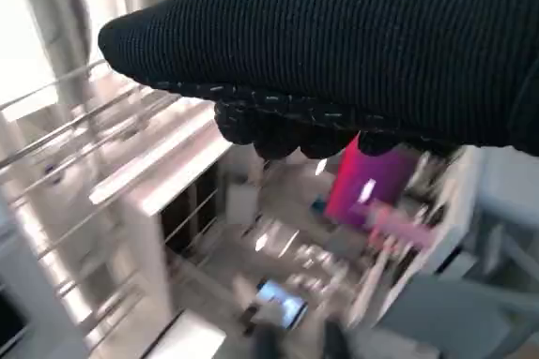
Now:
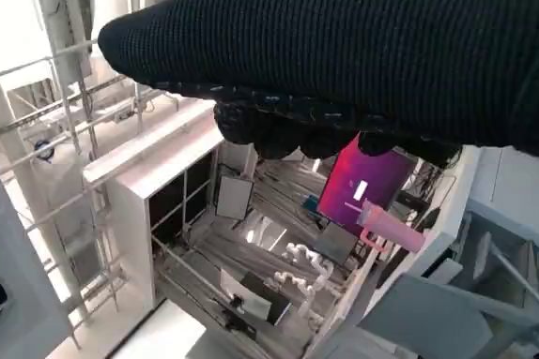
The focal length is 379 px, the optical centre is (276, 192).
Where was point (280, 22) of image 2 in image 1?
moved
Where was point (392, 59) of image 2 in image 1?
on the gripper
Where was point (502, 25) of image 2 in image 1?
on the gripper
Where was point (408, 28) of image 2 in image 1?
on the gripper
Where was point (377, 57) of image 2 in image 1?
on the gripper
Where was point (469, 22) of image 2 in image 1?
on the gripper
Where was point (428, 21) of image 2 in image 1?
on the gripper
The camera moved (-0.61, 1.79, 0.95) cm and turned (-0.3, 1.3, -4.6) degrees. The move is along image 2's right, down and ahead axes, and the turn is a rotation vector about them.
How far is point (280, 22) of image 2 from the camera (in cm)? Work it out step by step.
Match in image 1: it moved, so can't triangulate
Depth ≈ 6.7 cm
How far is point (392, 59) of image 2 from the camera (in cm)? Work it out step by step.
Match in image 1: it moves with the camera, so can't triangulate
Depth ≈ 6.2 cm
